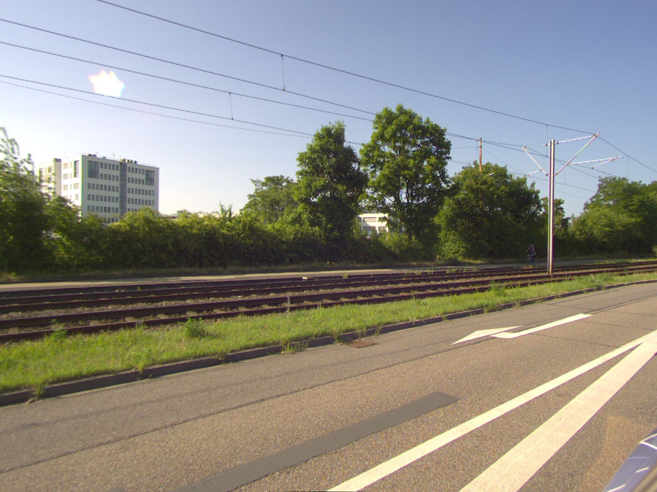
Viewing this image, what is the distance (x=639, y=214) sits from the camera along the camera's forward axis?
60.0 m

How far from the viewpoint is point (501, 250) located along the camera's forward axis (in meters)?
38.8

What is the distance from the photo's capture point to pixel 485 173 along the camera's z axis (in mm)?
34907

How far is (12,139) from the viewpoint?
16.2 meters

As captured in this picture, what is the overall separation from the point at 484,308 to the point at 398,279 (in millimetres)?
7369

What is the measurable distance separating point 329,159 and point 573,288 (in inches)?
624

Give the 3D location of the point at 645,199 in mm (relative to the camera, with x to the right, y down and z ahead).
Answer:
(46197, -6489, 59695)

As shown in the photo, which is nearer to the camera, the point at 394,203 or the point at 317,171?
the point at 317,171

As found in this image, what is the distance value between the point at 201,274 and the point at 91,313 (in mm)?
11739

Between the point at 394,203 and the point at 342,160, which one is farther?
the point at 394,203

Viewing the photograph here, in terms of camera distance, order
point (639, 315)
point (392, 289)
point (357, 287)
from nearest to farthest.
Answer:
point (639, 315) < point (392, 289) < point (357, 287)

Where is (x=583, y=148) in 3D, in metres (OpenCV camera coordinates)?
(13.62, -5.01, 21.81)

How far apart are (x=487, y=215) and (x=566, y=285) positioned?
24689 mm

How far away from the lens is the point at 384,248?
96.7 ft

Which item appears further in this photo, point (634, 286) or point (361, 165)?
point (361, 165)

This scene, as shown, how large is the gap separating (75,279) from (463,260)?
28.3m

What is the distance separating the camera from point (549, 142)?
75.7 feet

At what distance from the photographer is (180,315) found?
9.46m

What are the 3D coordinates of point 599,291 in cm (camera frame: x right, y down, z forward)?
(911, 146, 1375)

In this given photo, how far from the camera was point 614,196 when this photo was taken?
201 ft

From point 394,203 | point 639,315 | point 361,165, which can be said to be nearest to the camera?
point 639,315

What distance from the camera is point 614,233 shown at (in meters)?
53.2

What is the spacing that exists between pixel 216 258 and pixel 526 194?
102 feet
